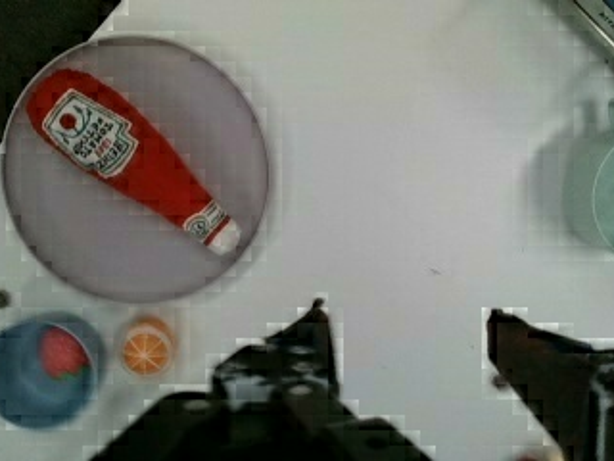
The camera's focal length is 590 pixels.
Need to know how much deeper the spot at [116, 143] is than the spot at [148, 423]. 412 mm.
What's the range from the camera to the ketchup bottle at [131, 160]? 514 mm.
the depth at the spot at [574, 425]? 132 mm.
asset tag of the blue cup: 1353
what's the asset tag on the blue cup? The blue cup's asset tag is 1353.
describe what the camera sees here A gripper over a white table with a red ketchup bottle on a round gray plate, a blue cup holding a strawberry, a small orange item with a citrus slice pattern, and a pale green object at the right edge.
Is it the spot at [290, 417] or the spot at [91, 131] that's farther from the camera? The spot at [91, 131].
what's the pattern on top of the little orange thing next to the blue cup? citrus slice segments
